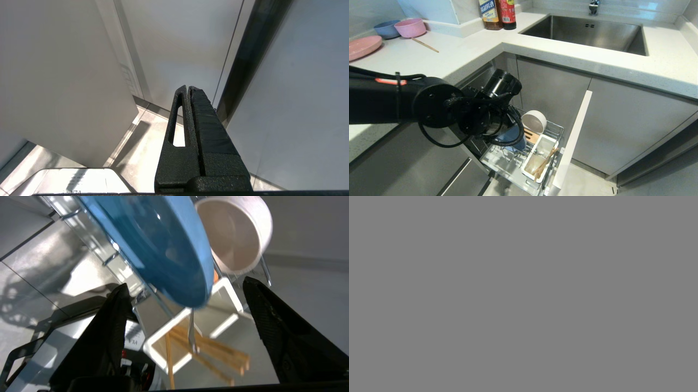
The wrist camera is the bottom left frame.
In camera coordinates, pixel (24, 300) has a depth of 66 cm.
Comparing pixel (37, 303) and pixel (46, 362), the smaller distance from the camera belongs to pixel (46, 362).
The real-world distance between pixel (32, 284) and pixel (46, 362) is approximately 31 cm.
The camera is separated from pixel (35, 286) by 66 cm.
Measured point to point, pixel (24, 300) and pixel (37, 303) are 4 cm apart.
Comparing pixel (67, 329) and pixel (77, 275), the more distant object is pixel (77, 275).
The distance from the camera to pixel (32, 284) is 66 cm.
